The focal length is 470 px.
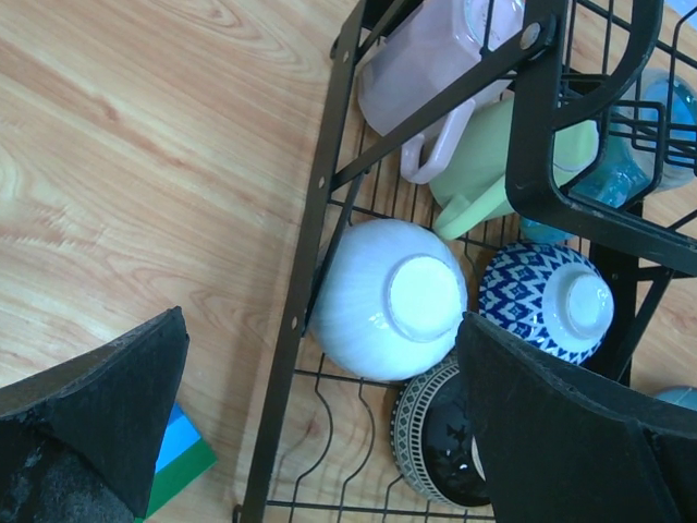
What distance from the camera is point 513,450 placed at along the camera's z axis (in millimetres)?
107

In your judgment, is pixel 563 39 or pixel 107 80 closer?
pixel 563 39

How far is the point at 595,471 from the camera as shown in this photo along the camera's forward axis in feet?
0.251

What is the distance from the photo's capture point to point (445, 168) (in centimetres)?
36.1

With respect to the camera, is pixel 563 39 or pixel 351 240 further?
pixel 351 240

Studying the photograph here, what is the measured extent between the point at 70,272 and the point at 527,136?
28.9cm

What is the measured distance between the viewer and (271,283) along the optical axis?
1.159ft

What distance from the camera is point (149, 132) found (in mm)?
330

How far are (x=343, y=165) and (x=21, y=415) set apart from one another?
33.2 cm

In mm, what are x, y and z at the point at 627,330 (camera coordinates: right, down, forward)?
(228, 57, 393)

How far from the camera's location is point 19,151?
297mm

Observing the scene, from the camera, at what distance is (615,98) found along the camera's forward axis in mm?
122

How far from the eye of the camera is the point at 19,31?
11.98 inches

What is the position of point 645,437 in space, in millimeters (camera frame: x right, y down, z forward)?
(40, 24, 66)

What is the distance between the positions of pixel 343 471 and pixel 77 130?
12.34 inches

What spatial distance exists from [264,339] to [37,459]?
28.0 cm

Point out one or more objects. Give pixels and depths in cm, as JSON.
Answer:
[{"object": "green mug", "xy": [492, 162], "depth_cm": 32.5}, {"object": "blue-green striped sponge", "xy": [181, 452], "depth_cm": 28.8}, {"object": "blue patterned bowl", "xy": [547, 300], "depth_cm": 35.9}, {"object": "white bowl", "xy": [389, 300], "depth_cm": 28.9}, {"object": "pink mug", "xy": [427, 67], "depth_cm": 29.7}]

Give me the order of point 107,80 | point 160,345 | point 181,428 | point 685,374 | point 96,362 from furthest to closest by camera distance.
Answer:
point 685,374, point 107,80, point 181,428, point 160,345, point 96,362
